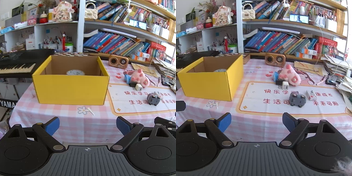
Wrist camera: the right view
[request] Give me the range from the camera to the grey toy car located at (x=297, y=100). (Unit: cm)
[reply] 33.3 cm
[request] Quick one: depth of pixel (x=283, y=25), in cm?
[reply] 72.2 cm
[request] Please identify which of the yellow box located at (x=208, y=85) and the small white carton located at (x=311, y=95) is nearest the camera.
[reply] the yellow box
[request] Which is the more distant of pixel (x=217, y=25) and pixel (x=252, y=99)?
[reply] pixel (x=217, y=25)
